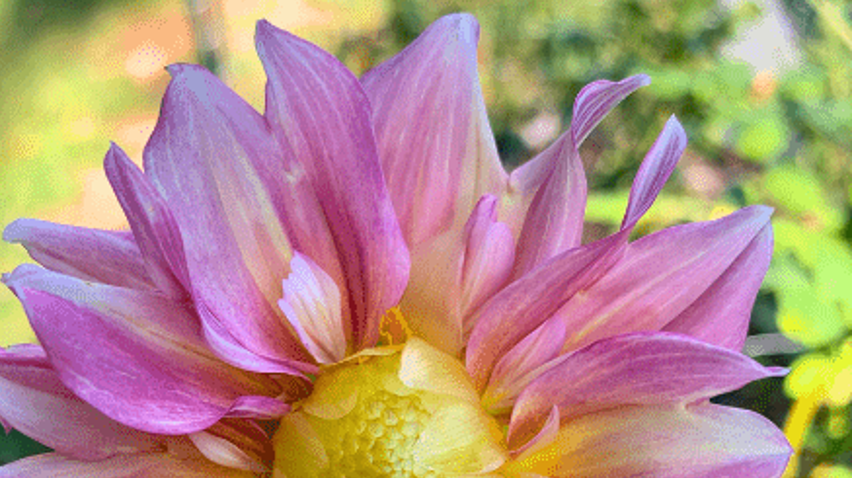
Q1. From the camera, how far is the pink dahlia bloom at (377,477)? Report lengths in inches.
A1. 6.5 inches

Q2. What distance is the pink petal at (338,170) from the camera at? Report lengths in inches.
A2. 6.2 inches

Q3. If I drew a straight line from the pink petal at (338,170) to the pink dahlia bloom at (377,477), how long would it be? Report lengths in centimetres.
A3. 3.4 centimetres

